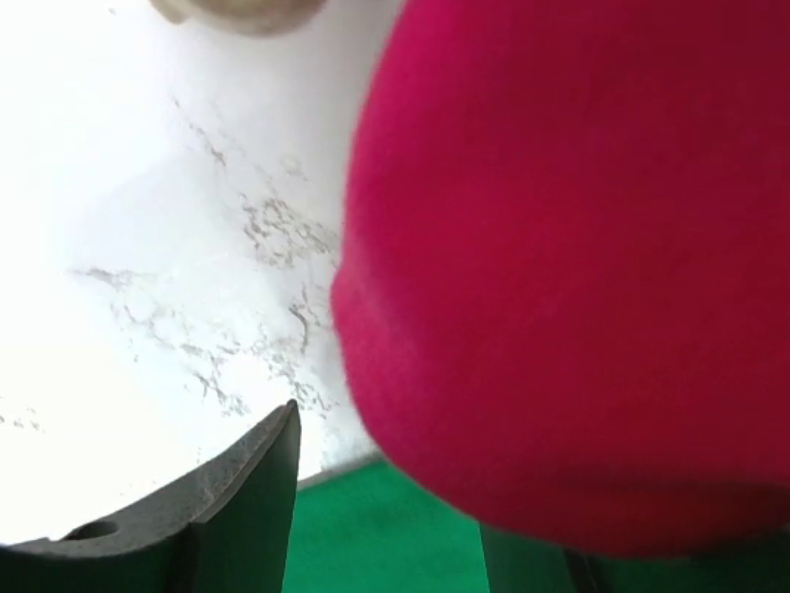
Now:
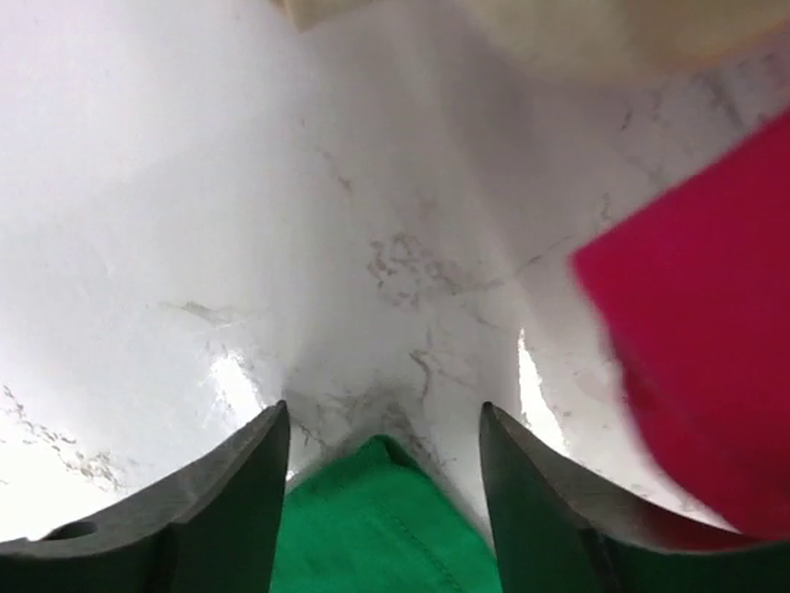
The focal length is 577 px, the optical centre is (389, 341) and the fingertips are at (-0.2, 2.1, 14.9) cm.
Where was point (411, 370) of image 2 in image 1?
[291, 322]
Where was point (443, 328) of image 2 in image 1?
[315, 284]
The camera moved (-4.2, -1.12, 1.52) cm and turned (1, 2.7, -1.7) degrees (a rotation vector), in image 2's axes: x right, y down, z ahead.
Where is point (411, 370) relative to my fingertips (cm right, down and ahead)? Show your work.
In image 1: (291, 322)
Lens distortion: small
Corrected for the turn = (291, 322) rotated by (-1, -2.7, 1.7) degrees = (263, 329)
Shift in x = 263 - 411 = -148 px
Pixels from centre = 263 - 389 = -126 px
Depth = (focal length × move right - pixels from centre × move ahead) / shift = (577 × (-4.2) - (-126) × 1.52) / (-148) = (-2423.4 - (-191.52)) / (-148) = -2231.88 / (-148) = 15.1 cm
Right of the camera = (x - centre x) × depth / focal length = (411 - 389) × 15.1 / 577 = 0.6 cm
Down from the camera = (y - centre y) × depth / focal length = (370 - 341) × 15.1 / 577 = 0.8 cm
From the fingertips = (right, down, depth) - fingertips = (0.6, 0.8, 15.1) - (-0.2, 2.1, 14.9) = (0.8, -1.3, 0.2) cm
Would closing now pinch that exact spot? maybe
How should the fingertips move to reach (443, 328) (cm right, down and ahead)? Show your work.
In image 1: (315, 284)
Lens distortion: small
Corrected for the turn = (315, 284) rotated by (-1, -2.7, 1.7) degrees = (289, 291)
Shift in x = 289 - 443 = -154 px
Pixels from centre = 289 - 389 = -100 px
Depth = (focal length × move right - pixels from centre × move ahead) / shift = (577 × (-4.2) - (-100) × 1.52) / (-154) = (-2423.4 - (-152)) / (-154) = -2271.4 / (-154) = 14.7 cm
Right of the camera = (x - centre x) × depth / focal length = (443 - 389) × 14.7 / 577 = 1.4 cm
Down from the camera = (y - centre y) × depth / focal length = (328 - 341) × 14.7 / 577 = -0.3 cm
From the fingertips = (right, down, depth) - fingertips = (1.4, -0.3, 14.7) - (-0.2, 2.1, 14.9) = (1.6, -2.4, -0.2) cm
Would closing now pinch that exact spot? no
